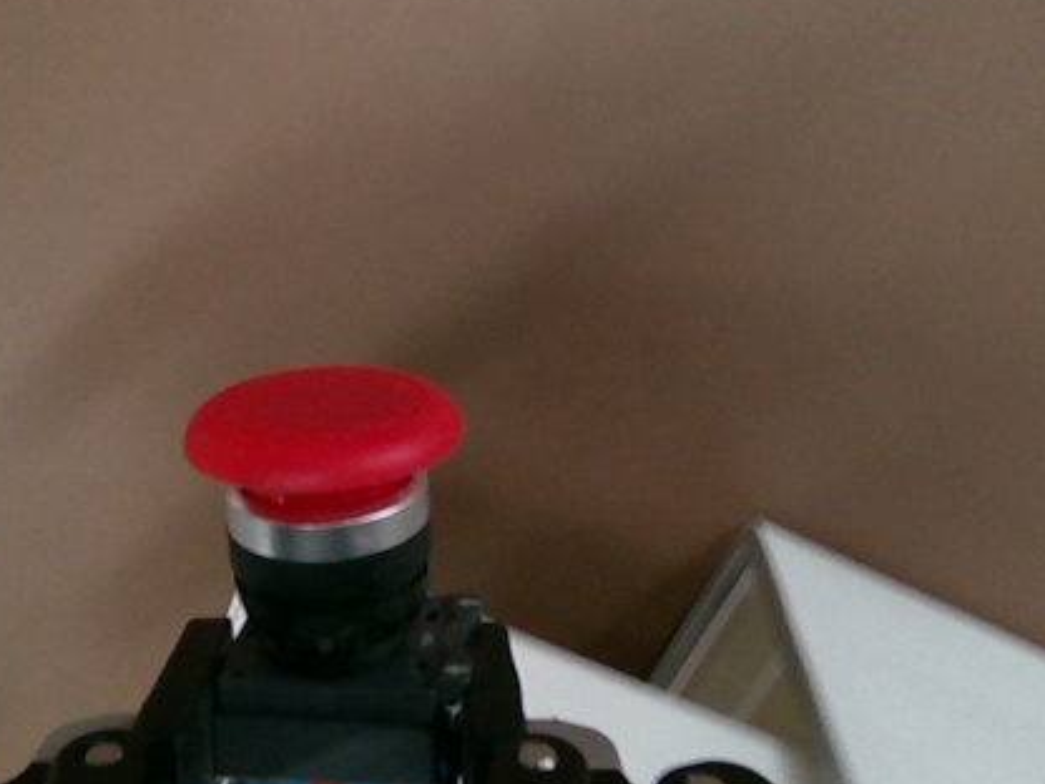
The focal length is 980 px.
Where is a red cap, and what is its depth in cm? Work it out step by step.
Position in the image: (317, 443)
Endpoints: (187, 446), (455, 446)
Size in pixels = 455 - 187 = 268 px
Physical size ≈ 3.7 cm
Depth = focal length · physical size / size in pixels = 980 · 3.7 / 268 = 13.5 cm
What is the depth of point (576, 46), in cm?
40.5
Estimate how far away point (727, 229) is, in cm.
42.1
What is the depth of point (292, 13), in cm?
41.7
